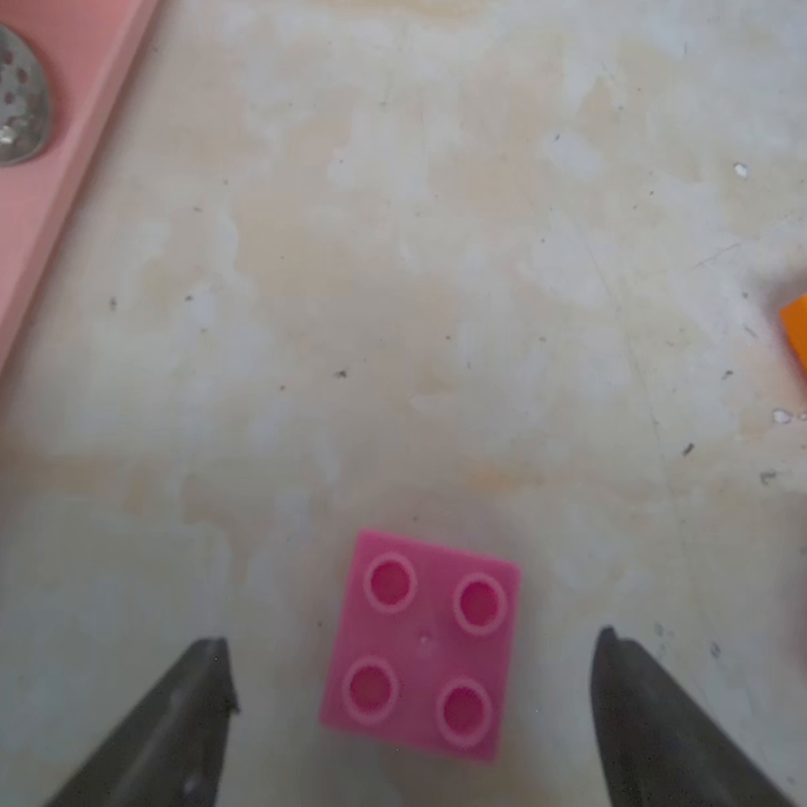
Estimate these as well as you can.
Operator: will need to grip the pink square brick at <419, 661>, how wide is it
Roughly is fine.
Robot: ~3 centimetres
